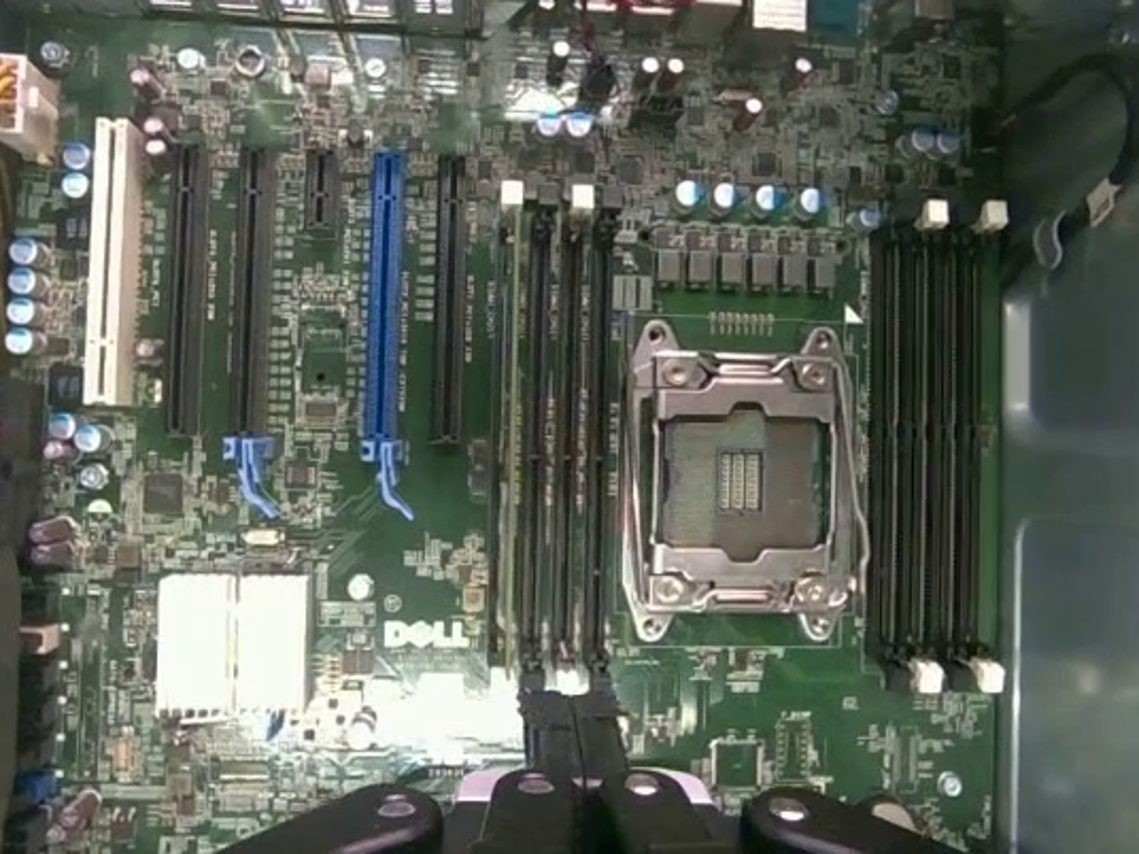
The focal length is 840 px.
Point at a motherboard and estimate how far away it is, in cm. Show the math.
Position in the image: (481, 370)
Opposite edges: (47, 461), (992, 432)
Apparent size = √((992 − 47)² + (461 − 432)²) = 945 px
Actual size ≈ 30.4 cm
Depth = focal length × actual size ÷ apparent size = 840 × 30.4 ÷ 945 = 27.0 cm
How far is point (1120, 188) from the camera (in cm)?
23.8
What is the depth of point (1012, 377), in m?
0.28
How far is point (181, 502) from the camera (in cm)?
26.2
